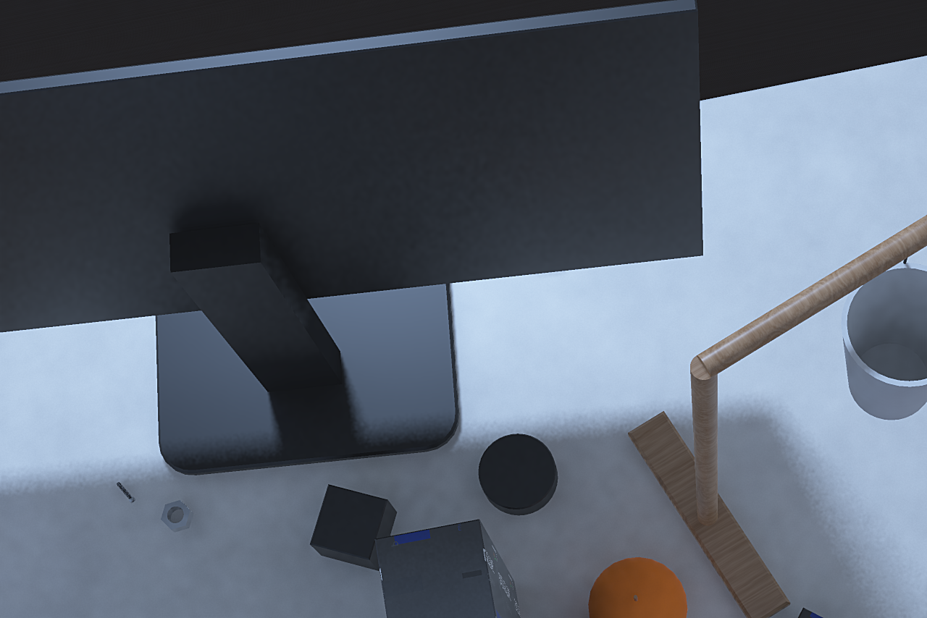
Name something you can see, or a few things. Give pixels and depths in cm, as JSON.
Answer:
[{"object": "nut", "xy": [171, 509], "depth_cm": 142.2}, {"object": "cylinder", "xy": [518, 474], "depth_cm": 138.3}]

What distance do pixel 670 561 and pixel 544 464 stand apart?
11.0 centimetres

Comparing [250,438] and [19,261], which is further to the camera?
[250,438]

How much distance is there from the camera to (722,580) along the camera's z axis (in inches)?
53.57

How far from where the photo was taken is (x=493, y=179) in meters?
1.150

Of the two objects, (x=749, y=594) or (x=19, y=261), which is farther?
(x=749, y=594)

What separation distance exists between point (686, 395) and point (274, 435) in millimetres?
297

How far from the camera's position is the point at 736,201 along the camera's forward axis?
144.8 cm

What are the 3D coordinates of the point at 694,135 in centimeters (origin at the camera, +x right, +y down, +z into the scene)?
(13.0, -9.7, 111.0)

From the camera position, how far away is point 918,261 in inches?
55.81

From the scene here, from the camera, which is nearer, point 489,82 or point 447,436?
point 489,82

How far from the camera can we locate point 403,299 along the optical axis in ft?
4.744

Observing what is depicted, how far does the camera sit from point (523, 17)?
1788 mm

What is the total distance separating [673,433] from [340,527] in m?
0.242

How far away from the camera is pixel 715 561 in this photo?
4.455ft

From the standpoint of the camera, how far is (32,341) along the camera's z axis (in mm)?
1482

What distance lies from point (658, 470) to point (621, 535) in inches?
2.06

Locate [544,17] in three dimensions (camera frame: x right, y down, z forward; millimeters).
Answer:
(40, -143, 971)
